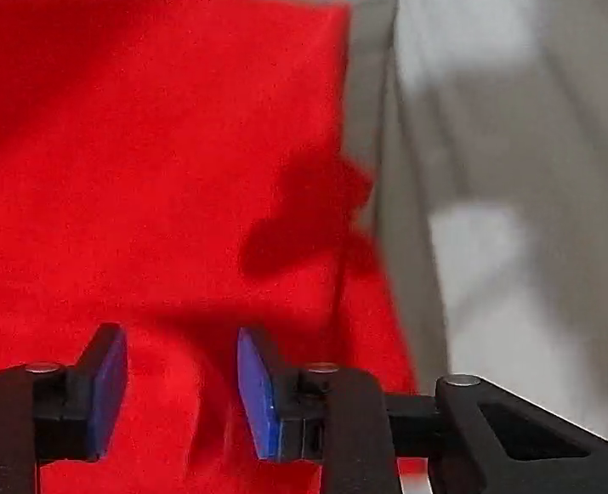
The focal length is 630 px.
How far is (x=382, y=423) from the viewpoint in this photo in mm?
85

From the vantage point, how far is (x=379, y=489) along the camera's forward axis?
0.07m

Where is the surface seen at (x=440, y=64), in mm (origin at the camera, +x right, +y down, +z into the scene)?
(69, -87, 296)

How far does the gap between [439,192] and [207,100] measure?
0.376 ft

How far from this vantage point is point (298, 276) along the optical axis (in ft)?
0.74

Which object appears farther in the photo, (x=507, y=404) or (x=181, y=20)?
(x=181, y=20)

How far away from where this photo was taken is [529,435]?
0.278ft

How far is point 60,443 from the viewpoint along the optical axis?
0.283 ft

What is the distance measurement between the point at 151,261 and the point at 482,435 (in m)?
0.16

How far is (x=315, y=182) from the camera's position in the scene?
23.7cm

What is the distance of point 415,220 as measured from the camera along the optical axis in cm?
28.6

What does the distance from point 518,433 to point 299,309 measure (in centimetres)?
14.0

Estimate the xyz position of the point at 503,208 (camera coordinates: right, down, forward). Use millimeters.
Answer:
(92, -16, 278)

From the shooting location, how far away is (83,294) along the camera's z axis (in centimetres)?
21.5

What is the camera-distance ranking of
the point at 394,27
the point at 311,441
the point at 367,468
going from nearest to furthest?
the point at 367,468, the point at 311,441, the point at 394,27

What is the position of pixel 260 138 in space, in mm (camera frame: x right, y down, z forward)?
(-16, -42, 240)

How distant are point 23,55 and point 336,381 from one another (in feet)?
0.68

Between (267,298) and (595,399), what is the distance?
0.16 metres

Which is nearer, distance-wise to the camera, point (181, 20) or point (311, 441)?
point (311, 441)

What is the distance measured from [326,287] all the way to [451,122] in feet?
0.38

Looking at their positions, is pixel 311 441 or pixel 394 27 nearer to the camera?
pixel 311 441

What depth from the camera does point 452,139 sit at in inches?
11.38

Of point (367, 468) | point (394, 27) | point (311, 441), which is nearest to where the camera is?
point (367, 468)
